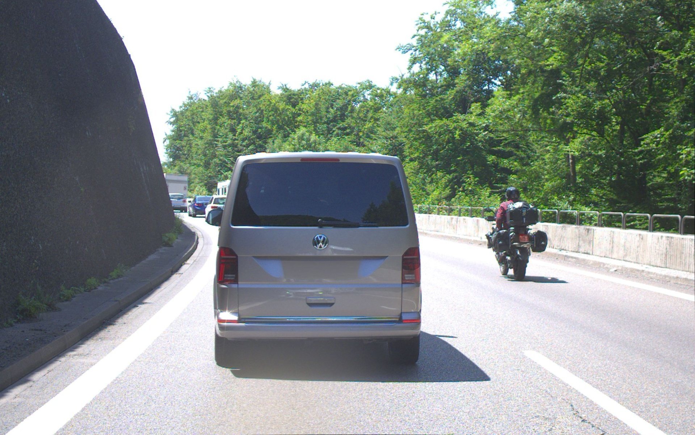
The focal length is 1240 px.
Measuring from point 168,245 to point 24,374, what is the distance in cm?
2083

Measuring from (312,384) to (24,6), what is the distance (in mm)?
10373

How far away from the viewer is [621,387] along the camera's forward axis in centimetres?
1050

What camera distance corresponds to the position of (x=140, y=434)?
8.14 m

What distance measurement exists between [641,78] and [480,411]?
4618 centimetres

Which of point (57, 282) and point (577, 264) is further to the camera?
point (577, 264)

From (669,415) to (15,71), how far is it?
34.8ft

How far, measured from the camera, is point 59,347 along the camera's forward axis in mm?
11790

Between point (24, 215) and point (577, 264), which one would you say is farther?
point (577, 264)

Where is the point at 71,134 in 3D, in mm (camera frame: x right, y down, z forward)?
(-4366, -1239, 19782)

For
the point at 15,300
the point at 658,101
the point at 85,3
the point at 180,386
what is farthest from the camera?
the point at 658,101

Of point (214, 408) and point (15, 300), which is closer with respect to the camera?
point (214, 408)

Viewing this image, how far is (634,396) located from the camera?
32.7 ft

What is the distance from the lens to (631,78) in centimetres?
4848

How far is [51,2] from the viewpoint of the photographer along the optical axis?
2135 centimetres

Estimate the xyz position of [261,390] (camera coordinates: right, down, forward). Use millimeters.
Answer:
(-673, 1417, 10005)

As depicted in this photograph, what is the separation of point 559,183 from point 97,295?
39.4 m

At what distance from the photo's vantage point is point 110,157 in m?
23.8

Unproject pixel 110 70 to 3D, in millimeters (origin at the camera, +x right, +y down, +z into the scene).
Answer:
(-5386, -3248, 28510)

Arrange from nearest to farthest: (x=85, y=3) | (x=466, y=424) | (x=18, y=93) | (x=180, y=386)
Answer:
(x=466, y=424) < (x=180, y=386) < (x=18, y=93) < (x=85, y=3)

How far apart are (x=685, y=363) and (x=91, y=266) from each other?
31.0 feet

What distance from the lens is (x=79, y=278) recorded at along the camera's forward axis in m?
17.2

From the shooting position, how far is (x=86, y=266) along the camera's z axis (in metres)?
17.8
